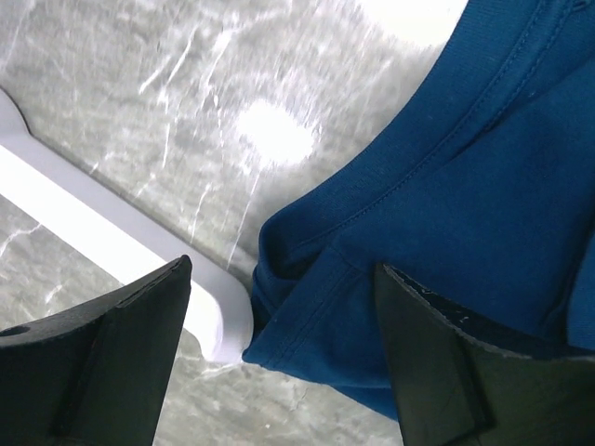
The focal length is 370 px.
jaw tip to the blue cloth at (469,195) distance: 7.6 centimeters
